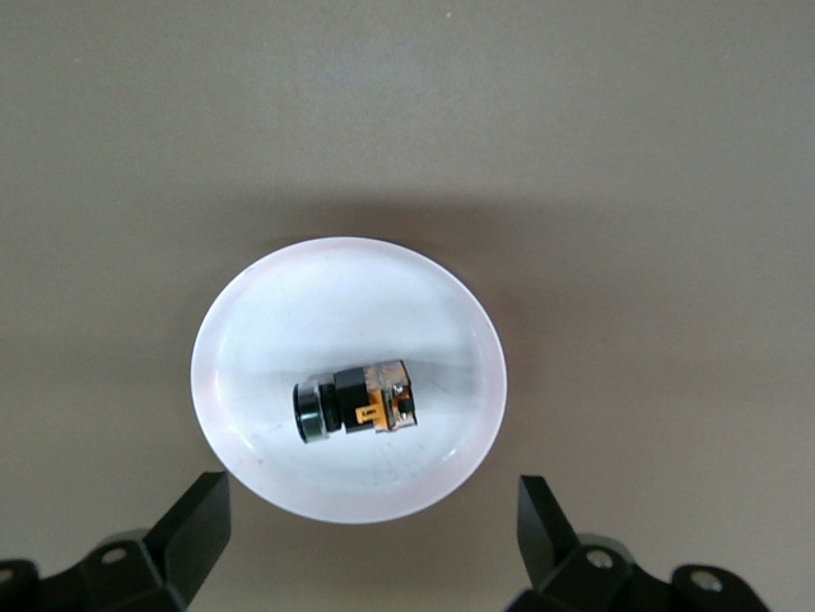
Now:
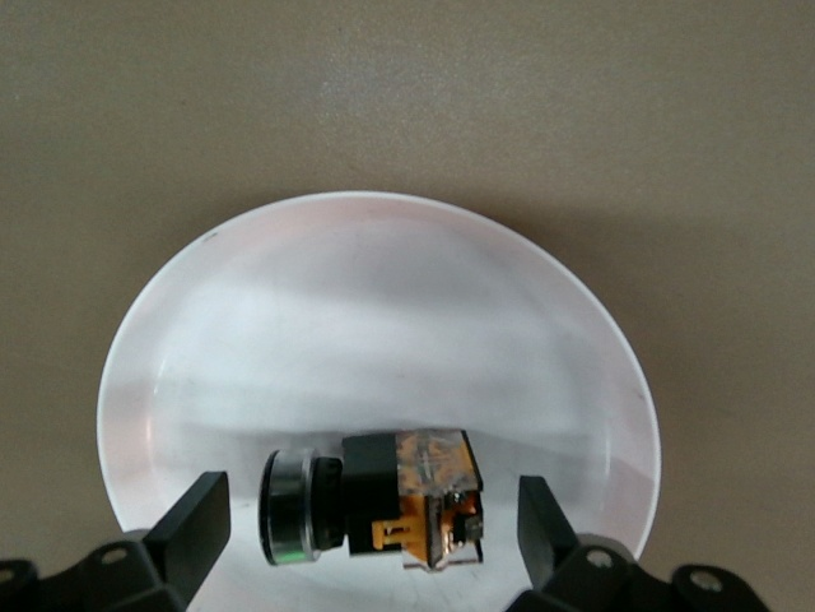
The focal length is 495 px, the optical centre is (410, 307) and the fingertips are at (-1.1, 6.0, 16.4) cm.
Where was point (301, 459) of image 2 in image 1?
[312, 386]
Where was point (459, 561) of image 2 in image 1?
[404, 425]
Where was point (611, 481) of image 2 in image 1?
[486, 377]
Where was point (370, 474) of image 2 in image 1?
[350, 386]
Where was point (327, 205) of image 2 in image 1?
[309, 246]
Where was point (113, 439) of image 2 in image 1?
[199, 394]
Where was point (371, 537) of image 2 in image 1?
[355, 417]
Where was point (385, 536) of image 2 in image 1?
[363, 416]
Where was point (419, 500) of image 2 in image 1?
[378, 394]
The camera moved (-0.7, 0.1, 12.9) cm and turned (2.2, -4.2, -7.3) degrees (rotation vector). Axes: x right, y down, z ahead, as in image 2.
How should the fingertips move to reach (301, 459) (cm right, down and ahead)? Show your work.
Match in image 1: (312, 386)
Lens distortion: small
With the camera's turn undone = (312, 386) rotated by (-2.2, 4.2, 7.3) degrees = (338, 394)
Parallax in y = 394 - 459 = -65 px
Pixels from centre = 394 - 307 = 87 px
Depth = (focal length * move down - pixels from centre * move ahead) / parallax = (495 * 0.1 - 87 * 12.9) / (-65) = (49.5 - 1122.3) / (-65) = -1072.8 / (-65) = 16.5 cm
Right of the camera = (x - centre x) * depth / focal length = (301 - 410) * 16.5 / 495 = -3.6 cm
Down from the camera = (y - centre y) * depth / focal length = (459 - 307) * 16.5 / 495 = 5.1 cm
From the fingertips = (right, down, depth) - fingertips = (-3.6, 5.1, 16.5) - (-1.1, 6.0, 16.4) = (-2.5, -0.9, 0.1) cm
Between the fingers? maybe
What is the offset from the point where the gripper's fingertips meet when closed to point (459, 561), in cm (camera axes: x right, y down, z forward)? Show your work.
Match in image 1: (404, 425)
Lens distortion: small
With the camera's turn undone = (404, 425) rotated by (-2.2, 4.2, 7.3) degrees = (424, 446)
Parallax in y = 446 - 561 = -115 px
Pixels from centre = 446 - 307 = 139 px
Depth = (focal length * move down - pixels from centre * move ahead) / parallax = (495 * 0.1 - 139 * 12.9) / (-115) = (49.5 - 1793.1) / (-115) = -1743.6 / (-115) = 15.2 cm
Right of the camera = (x - centre x) * depth / focal length = (459 - 410) * 15.2 / 495 = 1.5 cm
Down from the camera = (y - centre y) * depth / focal length = (561 - 307) * 15.2 / 495 = 7.8 cm
From the fingertips = (right, down, depth) - fingertips = (1.5, 7.8, 15.2) - (-1.1, 6.0, 16.4) = (2.6, 1.8, -1.2) cm
Between the fingers? maybe
